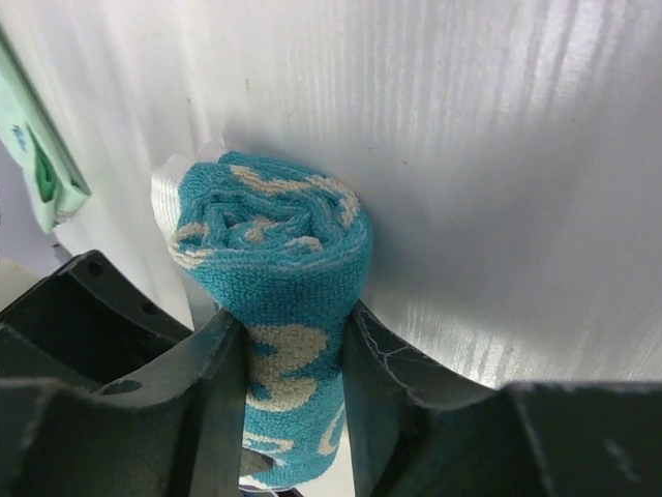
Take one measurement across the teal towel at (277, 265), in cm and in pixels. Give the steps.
Real size ≈ 11.4 cm
Endpoints: (241, 152), (337, 453)
Size in the image = √((337 - 241)² + (453 - 152)²) = 316 px
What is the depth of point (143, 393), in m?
0.067
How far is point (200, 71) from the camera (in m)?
0.166
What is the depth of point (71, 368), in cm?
20.2
